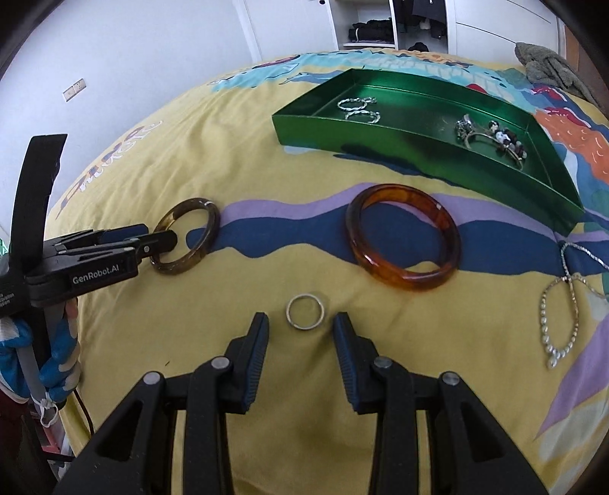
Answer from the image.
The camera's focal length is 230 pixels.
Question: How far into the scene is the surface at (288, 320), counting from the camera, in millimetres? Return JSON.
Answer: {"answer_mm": 121}

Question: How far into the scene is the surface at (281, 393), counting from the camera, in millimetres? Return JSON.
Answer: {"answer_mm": 101}

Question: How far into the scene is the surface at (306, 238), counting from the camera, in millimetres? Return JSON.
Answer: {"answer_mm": 145}

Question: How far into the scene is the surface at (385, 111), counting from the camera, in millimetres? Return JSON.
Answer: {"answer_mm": 228}

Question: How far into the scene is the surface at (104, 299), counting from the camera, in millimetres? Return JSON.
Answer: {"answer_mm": 163}

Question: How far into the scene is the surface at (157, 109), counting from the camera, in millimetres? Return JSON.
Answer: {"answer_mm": 1280}

